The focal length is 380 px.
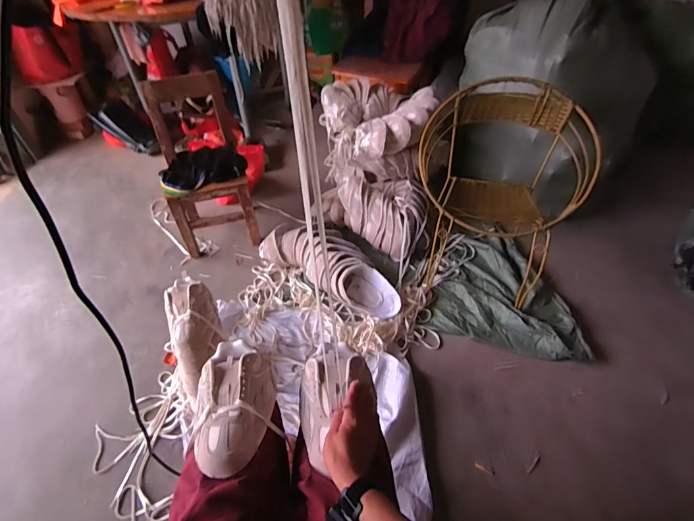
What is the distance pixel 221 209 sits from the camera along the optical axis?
1910 mm

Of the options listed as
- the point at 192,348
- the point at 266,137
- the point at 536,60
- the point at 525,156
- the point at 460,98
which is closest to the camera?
the point at 192,348

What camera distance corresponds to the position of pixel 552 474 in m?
1.069

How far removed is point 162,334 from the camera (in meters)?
1.325

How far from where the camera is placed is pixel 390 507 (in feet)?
1.623

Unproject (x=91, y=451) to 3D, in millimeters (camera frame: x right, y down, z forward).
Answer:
(-715, 534, 1022)

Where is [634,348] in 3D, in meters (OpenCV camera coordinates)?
(0.975, 0.302, 1.355)

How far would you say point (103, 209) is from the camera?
1917mm

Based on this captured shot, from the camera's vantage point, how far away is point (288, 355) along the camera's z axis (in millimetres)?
1281

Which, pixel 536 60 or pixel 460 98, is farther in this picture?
pixel 536 60

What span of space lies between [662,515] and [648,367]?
0.427 metres

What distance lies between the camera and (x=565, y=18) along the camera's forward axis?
5.144 ft

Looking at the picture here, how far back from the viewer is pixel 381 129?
1.555 m

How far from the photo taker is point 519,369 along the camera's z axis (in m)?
1.318

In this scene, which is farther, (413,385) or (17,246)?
(17,246)

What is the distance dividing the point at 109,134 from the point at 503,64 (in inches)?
90.17

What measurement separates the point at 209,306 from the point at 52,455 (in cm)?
58.0

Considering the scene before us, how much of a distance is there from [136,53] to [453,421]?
2.505 metres

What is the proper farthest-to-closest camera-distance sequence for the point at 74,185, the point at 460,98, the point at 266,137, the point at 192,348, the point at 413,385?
1. the point at 266,137
2. the point at 74,185
3. the point at 460,98
4. the point at 413,385
5. the point at 192,348

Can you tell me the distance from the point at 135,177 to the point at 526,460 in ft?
7.539

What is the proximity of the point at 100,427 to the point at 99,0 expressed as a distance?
6.124 feet

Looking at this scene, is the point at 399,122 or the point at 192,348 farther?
the point at 399,122

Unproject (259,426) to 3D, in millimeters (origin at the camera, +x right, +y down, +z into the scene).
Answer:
(-157, 293, 662)
